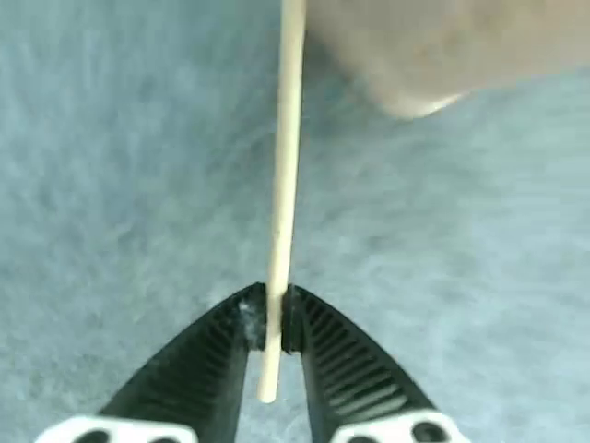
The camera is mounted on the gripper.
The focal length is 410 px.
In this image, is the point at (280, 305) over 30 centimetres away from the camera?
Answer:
No.
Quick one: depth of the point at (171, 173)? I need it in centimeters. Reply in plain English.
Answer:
It's roughly 15.8 centimetres from the lens.
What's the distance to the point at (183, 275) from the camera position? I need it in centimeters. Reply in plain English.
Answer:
16.5 centimetres or so.
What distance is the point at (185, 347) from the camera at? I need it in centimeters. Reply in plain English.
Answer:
9.7 centimetres from the camera.
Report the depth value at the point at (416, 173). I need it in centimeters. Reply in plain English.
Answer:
I'd estimate 16.5 centimetres.
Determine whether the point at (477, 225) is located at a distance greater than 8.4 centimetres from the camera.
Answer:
Yes.
